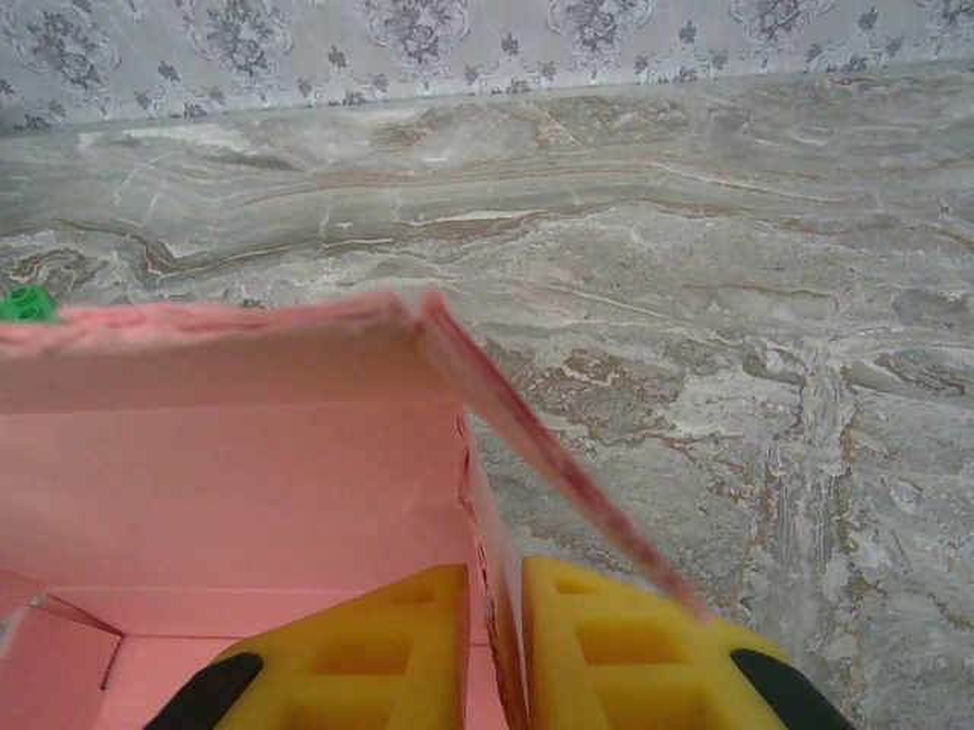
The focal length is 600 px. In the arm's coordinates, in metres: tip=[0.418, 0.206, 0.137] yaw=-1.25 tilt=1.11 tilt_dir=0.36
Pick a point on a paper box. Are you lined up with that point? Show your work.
Paper box: at (221, 472)
Where the gripper would land if lowered straight down: (529, 706)
Offset right in the picture ≈ -0.048 m
Offset up in the picture ≈ 0.020 m
Picture right, in the arm's axes = (cos(yaw), sin(yaw)) = (cos(-1.25), sin(-1.25)) = (0.315, -0.949)
Picture up, in the arm's axes = (-sin(yaw), cos(yaw)) = (0.949, 0.315)
Move = offset right · picture right + offset up · picture up = -0.048 · (0.315, -0.949) + 0.020 · (0.949, 0.315) = (0.004, 0.052) m
New position = tip + move = (0.418, 0.206) + (0.004, 0.052) = (0.422, 0.258) m
Distance to move = √(0.004² + 0.052²) = 0.052 m
Lined up (within 0.02 m)? 0.052 ≥ 0.02, so no
